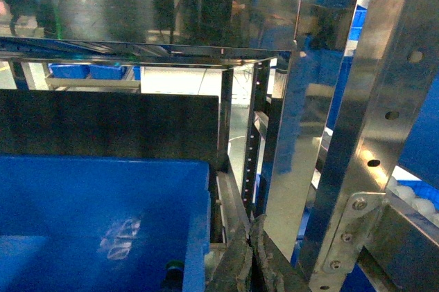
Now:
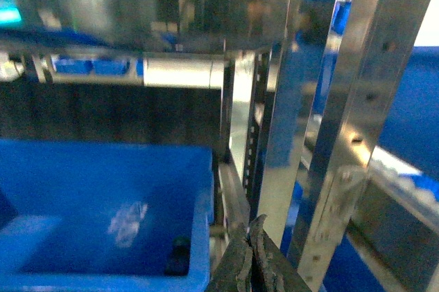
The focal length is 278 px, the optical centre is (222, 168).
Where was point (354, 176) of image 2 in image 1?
[369, 202]
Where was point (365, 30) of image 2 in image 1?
[387, 36]
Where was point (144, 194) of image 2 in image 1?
[136, 211]
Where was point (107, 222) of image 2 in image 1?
[96, 241]
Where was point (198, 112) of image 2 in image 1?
[194, 122]
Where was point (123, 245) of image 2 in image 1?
[113, 266]
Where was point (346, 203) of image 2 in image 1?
[359, 230]
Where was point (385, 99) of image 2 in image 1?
[409, 116]
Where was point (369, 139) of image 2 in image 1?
[388, 161]
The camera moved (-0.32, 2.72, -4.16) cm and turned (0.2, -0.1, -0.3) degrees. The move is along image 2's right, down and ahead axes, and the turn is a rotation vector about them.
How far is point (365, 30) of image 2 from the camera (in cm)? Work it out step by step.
In image 1: (387, 36)
Lens distortion: small
Without the rotation = (387, 36) rotated by (-0.2, 0.1, 0.3) degrees = (388, 38)
Parallax in x = 388 - 365 = 23 px
Pixels from centre = 388 - 222 = 166 px
Depth = (focal length * move right - pixels from centre * move ahead) / parallax = (278 * (-0.32) - 166 * (-4.16)) / 23 = (-88.96 - (-690.56)) / 23 = 601.6 / 23 = 26.2 cm
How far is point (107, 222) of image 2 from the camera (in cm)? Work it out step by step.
In image 1: (96, 241)
Lens distortion: small
Without the rotation = (96, 241) rotated by (-0.2, 0.1, 0.3) degrees = (96, 241)
Parallax in y = 241 - 222 = 19 px
Pixels from centre = 241 - 168 = 73 px
Depth = (focal length * move down - pixels from centre * move ahead) / parallax = (278 * 2.72 - 73 * (-4.16)) / 19 = (756.16 - (-303.68)) / 19 = 1059.84 / 19 = 55.8 cm
